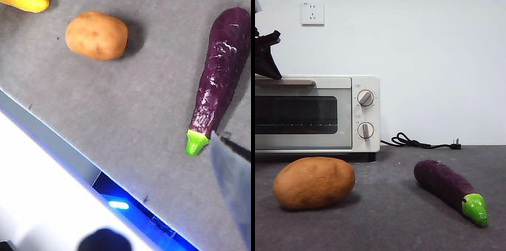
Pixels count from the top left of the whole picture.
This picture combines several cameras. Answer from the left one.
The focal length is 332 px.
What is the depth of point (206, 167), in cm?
36.7
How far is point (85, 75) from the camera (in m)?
0.473
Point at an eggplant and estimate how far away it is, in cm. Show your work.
Pixel: (221, 75)
Edge pixels: (200, 78), (236, 86)
Size in the image = sqrt((236 - 200)**2 + (86 - 78)**2) = 37 px
Physical size ~ 3.8 cm
Distance = focal length * physical size / size in the image = 332 * 3.8 / 37 = 34.1 cm
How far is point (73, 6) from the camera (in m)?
0.516
